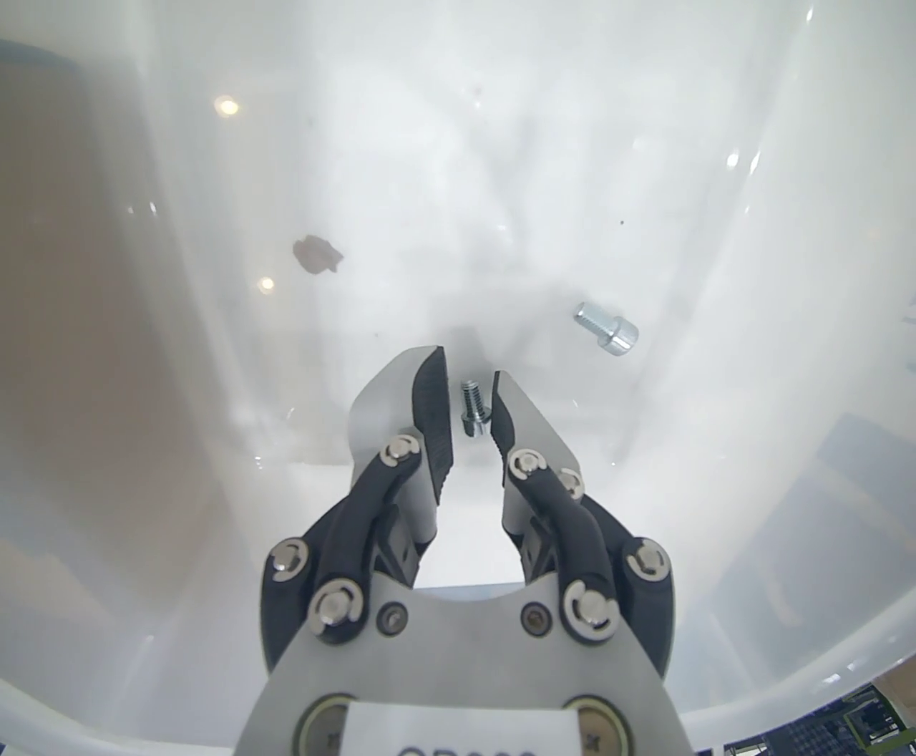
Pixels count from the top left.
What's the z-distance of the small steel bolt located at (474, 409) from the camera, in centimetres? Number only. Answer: 14
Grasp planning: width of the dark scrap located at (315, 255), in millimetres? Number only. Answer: 14
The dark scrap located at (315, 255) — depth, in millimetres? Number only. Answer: 106
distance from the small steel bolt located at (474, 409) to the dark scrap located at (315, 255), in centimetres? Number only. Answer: 8
